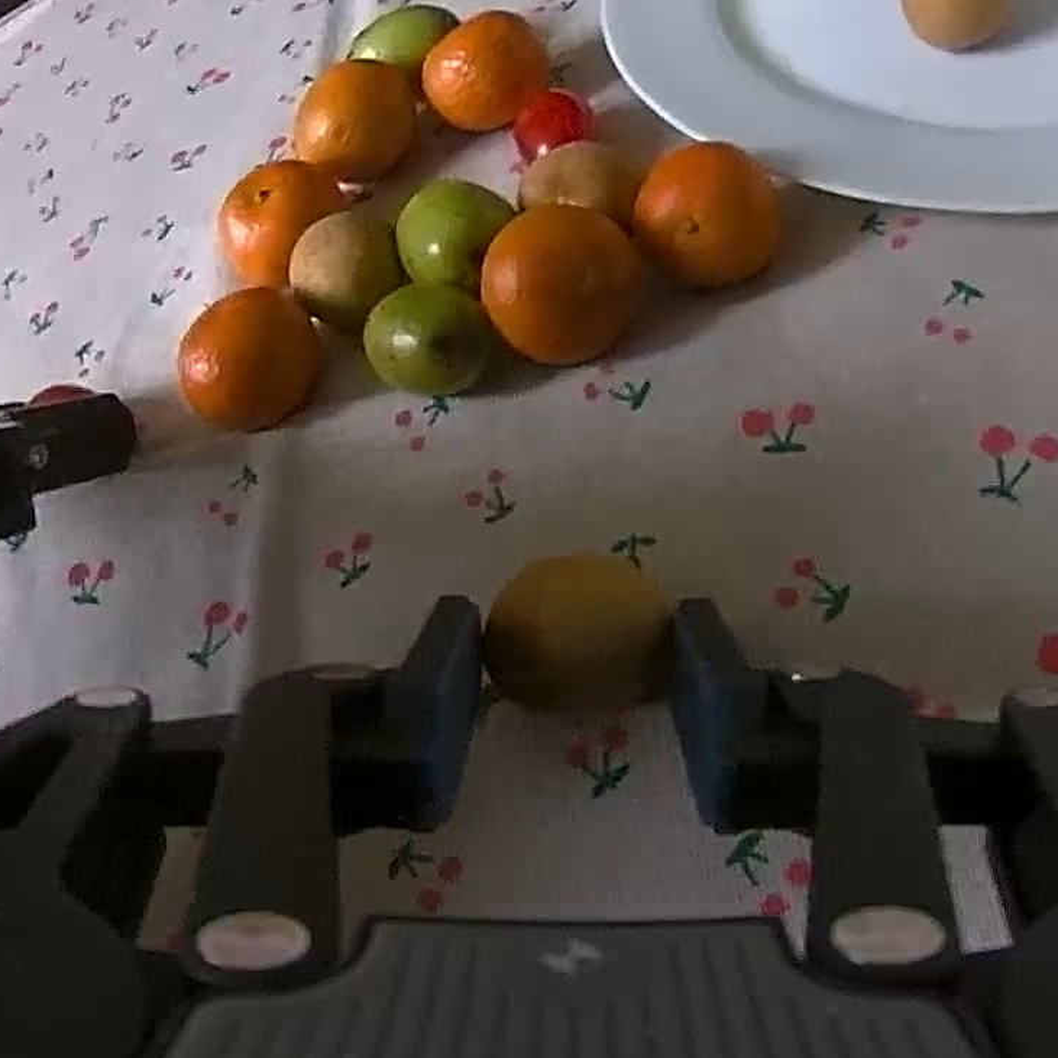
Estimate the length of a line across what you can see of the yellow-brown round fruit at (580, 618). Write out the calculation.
Real size ~ 2.2 cm
Edges: (566, 714), (590, 552)
Size in pixels = sqrt((590 - 566)**2 + (714 - 552)**2) = 164 px
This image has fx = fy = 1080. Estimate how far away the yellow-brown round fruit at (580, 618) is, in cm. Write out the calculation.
Distance from the camera = focal length * real size / size in pixels = 1080 * 2.2 / 164 = 14.5 cm
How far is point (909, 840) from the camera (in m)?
0.067
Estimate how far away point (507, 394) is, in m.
0.219
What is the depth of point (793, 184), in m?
0.233
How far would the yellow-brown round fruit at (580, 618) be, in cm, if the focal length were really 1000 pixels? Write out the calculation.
Distance from the camera = focal length * real size / size in pixels = 1000 * 2.2 / 164 = 13.4 cm
